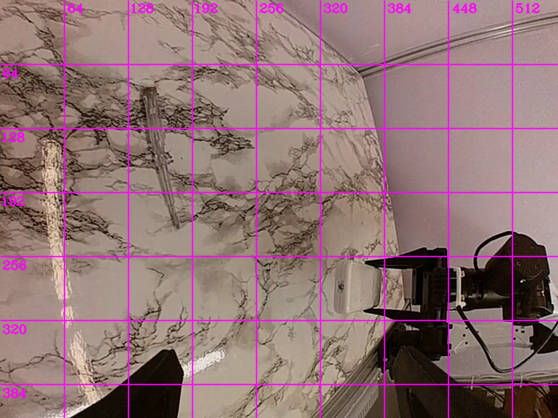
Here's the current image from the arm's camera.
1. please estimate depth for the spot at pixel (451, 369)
726 mm.
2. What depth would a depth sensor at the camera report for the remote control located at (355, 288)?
284 mm.
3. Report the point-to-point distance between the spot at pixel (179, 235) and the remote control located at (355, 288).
178 mm.
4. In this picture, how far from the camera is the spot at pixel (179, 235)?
251 mm.
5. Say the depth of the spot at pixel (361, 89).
777 mm.
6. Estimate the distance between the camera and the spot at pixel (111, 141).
209 mm.
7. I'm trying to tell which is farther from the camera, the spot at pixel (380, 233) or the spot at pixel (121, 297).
The spot at pixel (380, 233).
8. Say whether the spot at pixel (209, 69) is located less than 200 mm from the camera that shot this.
No.
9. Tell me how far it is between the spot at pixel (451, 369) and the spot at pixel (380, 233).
524 mm.
